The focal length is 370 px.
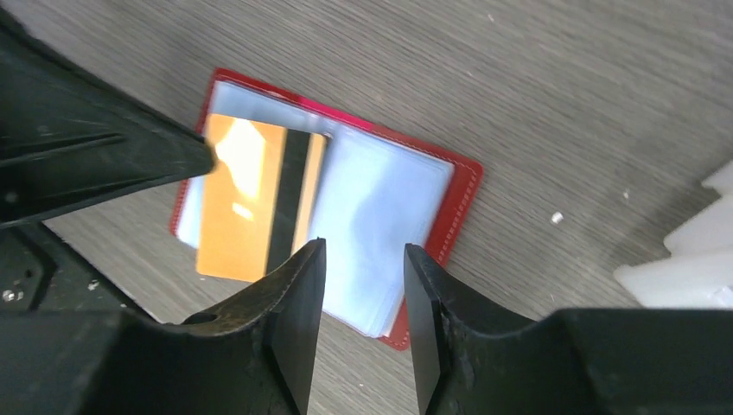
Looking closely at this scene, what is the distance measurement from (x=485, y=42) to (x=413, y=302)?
0.127 metres

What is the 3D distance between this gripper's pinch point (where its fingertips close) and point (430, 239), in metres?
0.049

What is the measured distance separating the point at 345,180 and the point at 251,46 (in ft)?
0.307

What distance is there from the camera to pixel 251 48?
0.206 m

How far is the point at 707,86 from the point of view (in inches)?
5.87

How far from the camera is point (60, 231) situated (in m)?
0.263

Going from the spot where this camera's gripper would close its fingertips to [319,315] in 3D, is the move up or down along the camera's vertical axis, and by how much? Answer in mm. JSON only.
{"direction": "down", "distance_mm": 22}

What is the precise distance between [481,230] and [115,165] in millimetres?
164

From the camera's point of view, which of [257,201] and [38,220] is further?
[257,201]

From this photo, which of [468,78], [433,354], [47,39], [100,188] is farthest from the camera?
[47,39]

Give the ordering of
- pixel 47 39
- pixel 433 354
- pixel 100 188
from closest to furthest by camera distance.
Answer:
pixel 433 354 → pixel 100 188 → pixel 47 39

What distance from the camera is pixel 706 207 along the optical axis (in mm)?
153

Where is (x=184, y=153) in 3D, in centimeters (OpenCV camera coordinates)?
(-8.1, -2.4, 16.4)

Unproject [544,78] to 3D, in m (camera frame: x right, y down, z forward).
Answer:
(0.079, -0.058, 0.166)

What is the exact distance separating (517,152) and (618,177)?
0.142 feet

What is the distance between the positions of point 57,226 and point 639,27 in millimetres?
363

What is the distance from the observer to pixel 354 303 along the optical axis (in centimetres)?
19.7

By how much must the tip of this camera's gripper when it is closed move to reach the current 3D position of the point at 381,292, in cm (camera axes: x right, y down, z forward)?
(1.0, 2.6, 4.2)

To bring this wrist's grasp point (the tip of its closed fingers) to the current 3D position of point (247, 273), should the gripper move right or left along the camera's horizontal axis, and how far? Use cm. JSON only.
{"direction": "left", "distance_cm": 6.0}

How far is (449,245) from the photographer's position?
18.4cm

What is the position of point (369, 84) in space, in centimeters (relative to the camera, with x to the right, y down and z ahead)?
(0.0, -6.3, 18.9)

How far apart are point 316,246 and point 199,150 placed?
7.5cm

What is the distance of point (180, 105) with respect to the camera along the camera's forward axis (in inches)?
8.78

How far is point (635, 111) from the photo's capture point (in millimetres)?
157

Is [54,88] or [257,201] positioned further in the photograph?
[257,201]

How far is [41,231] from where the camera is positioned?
10.50 inches

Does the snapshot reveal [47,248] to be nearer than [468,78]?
No
